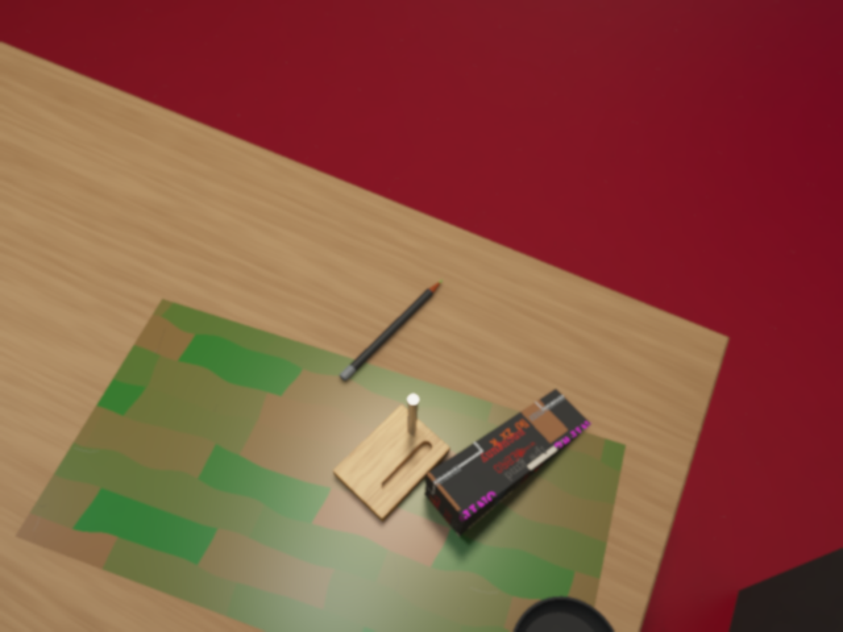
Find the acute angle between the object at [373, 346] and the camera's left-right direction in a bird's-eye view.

About 50°

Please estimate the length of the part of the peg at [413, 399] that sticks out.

About 0.064 m

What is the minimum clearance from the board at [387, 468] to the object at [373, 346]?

About 0.053 m

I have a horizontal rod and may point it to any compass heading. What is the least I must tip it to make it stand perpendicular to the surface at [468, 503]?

About 70°

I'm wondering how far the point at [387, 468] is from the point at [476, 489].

About 0.081 m

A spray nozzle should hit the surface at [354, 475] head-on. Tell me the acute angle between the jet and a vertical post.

About 0°

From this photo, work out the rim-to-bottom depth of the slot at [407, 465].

About 0.010 m

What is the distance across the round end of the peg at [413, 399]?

About 0.008 m

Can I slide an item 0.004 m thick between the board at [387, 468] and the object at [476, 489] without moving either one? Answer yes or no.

Yes

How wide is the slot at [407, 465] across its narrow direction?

About 0.011 m

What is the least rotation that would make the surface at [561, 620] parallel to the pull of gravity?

About 90°

